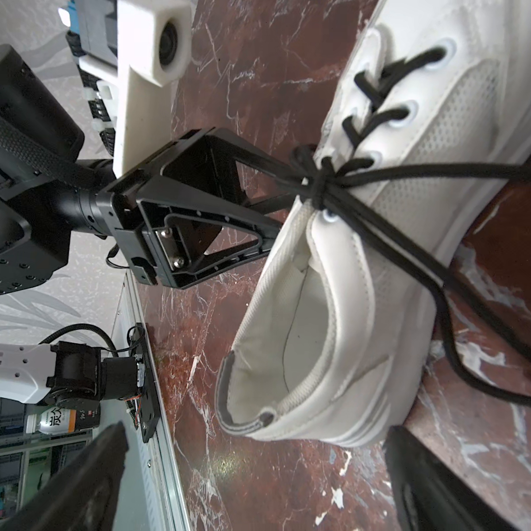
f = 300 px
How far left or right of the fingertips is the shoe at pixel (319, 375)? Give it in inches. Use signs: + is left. -1.0
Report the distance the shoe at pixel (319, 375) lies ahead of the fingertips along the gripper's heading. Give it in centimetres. 1.8
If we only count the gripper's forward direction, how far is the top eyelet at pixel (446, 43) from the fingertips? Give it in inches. 2.4
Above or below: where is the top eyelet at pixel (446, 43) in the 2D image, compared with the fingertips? Above
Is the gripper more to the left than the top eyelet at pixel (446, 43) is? Yes
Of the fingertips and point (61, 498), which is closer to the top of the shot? The fingertips
